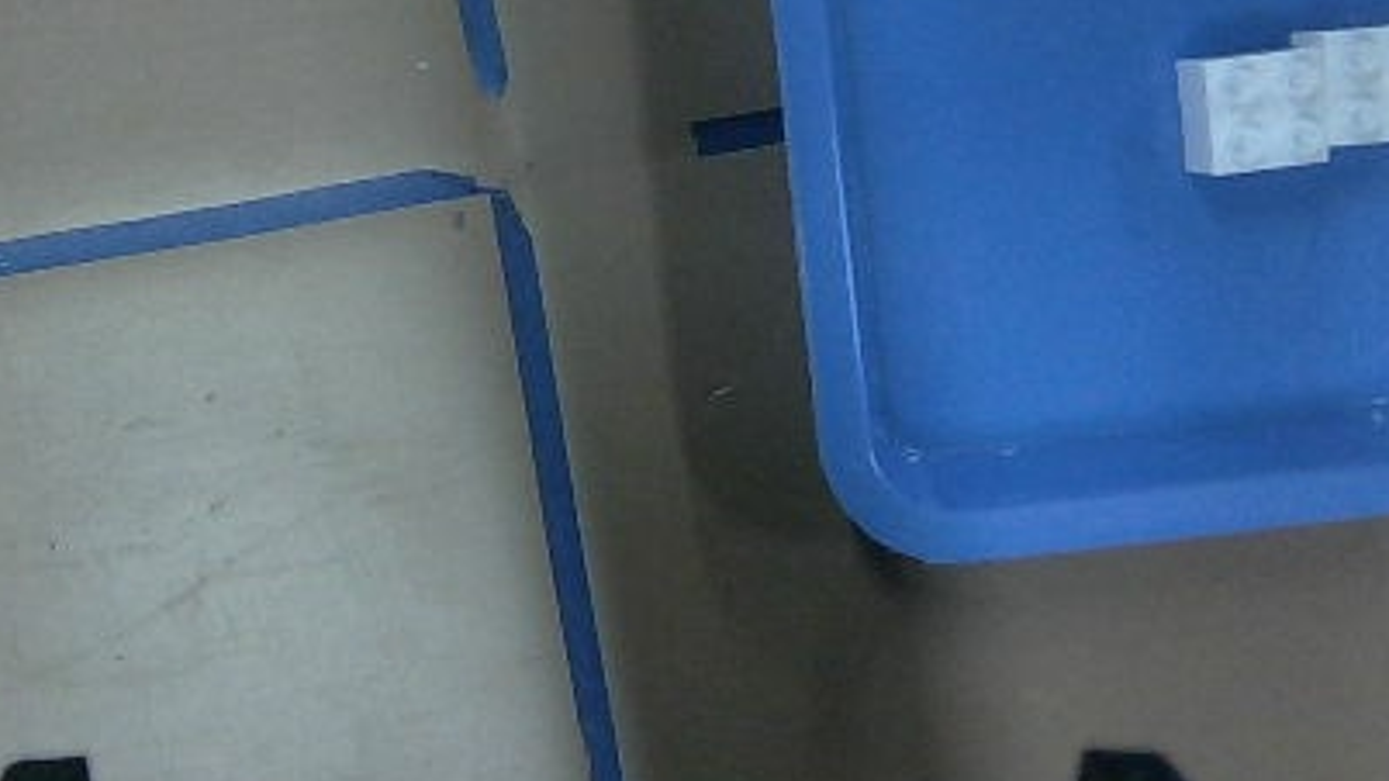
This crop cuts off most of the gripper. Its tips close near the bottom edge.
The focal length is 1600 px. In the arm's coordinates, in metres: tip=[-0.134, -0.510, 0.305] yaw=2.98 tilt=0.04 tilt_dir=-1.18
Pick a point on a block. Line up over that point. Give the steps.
Block: at (1255, 112)
Going straight down, the gripper lands at: (534, 313)
Gap right in the picture: about 0.200 m
Gap up in the picture: about 0.059 m
Picture right, in the arm's axes = (cos(yaw), sin(yaw)) = (cos(2.98), sin(2.98)) = (-0.987, 0.161)
Picture up, in the arm's axes = (-sin(yaw), cos(yaw)) = (-0.161, -0.987)
Move = gap right * picture right + gap up * picture up = 0.200 * (-0.987, 0.161) + 0.059 * (-0.161, -0.987) = (-0.207, -0.026) m
Goal = tip + move = (-0.134, -0.510) + (-0.207, -0.026) = (-0.341, -0.536) m
Distance to move = sqrt((-0.207)^2 + (-0.026)^2) = 0.209 m
Lined up before the move (within 0.02 m)? 0.209 >= 0.02, so no
